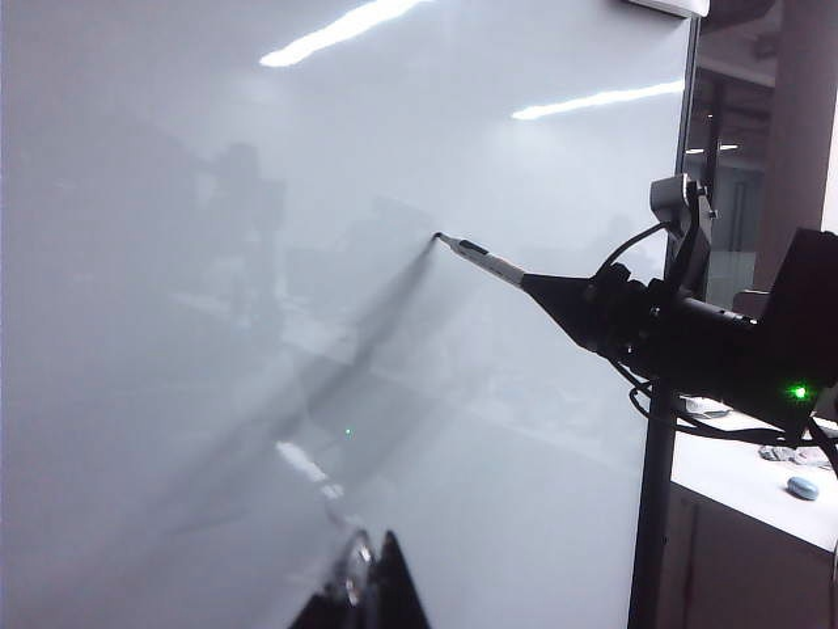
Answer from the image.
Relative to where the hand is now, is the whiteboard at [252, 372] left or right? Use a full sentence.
The side of the gripper that the whiteboard at [252, 372] is on is the left.
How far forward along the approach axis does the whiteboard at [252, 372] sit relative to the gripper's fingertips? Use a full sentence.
Ignoring sideways offset, the whiteboard at [252, 372] is ahead of the fingertips along the gripper's pointing direction by 30 cm.
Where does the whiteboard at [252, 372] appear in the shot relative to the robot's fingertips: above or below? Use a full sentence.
The whiteboard at [252, 372] appears above the robot's fingertips in the shot.
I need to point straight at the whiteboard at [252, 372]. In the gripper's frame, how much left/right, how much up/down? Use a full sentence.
The in-plane displacement from the gripper axis to the whiteboard at [252, 372] amounts to 13 cm to the left and 17 cm down.
